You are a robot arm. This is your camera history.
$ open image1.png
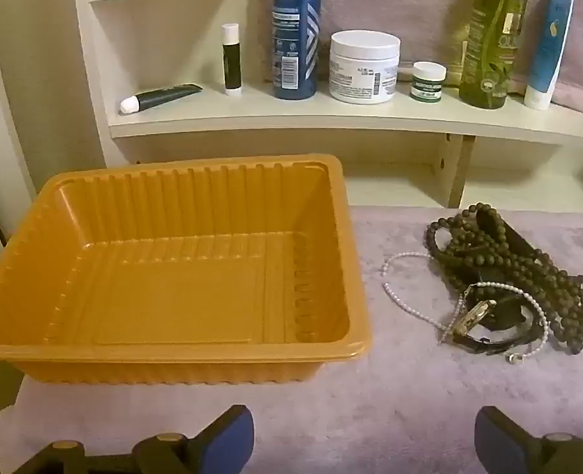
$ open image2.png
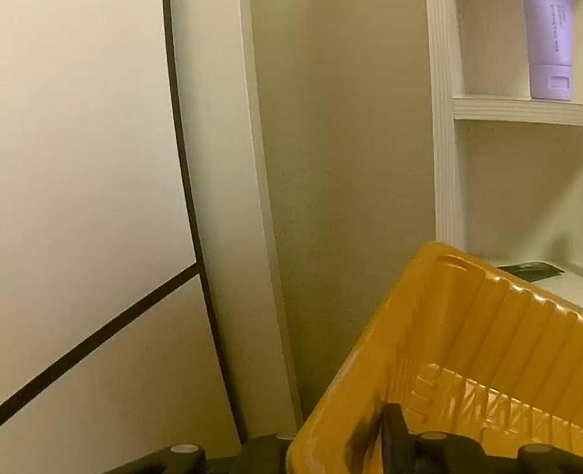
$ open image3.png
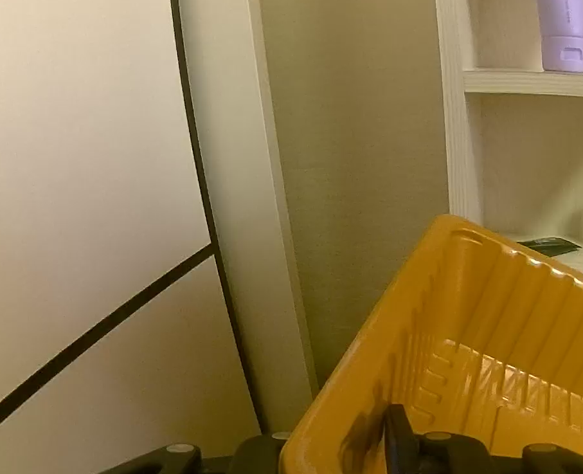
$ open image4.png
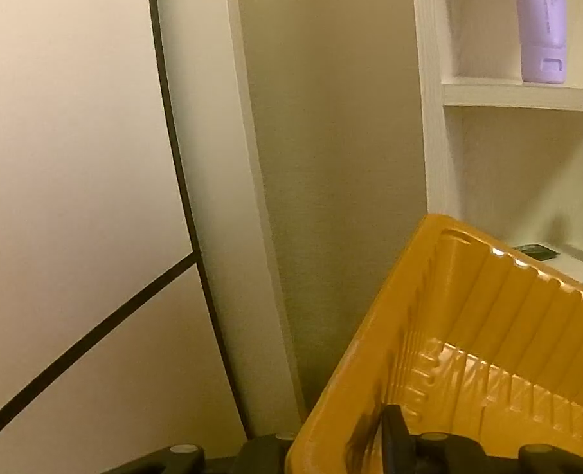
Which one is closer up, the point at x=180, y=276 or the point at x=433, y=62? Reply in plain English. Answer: Closer: the point at x=433, y=62
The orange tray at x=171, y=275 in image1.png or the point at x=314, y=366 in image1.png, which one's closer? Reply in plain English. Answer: Should be the point at x=314, y=366 in image1.png.
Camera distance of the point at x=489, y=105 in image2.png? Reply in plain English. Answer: Its depth is about 25.0 centimeters.
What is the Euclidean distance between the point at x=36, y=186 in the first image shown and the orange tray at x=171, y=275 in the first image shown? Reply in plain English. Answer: ~30.6 centimeters
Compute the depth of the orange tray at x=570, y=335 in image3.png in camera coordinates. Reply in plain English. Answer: 23.6 centimeters or so.
